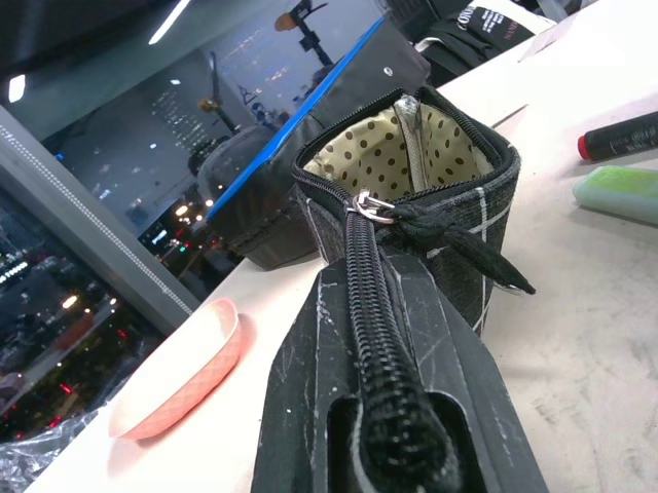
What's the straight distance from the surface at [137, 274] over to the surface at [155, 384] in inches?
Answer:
18.9
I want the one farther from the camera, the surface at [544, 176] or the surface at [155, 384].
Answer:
surface at [155, 384]
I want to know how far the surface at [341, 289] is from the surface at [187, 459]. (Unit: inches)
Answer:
11.0
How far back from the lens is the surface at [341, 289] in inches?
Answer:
2.9
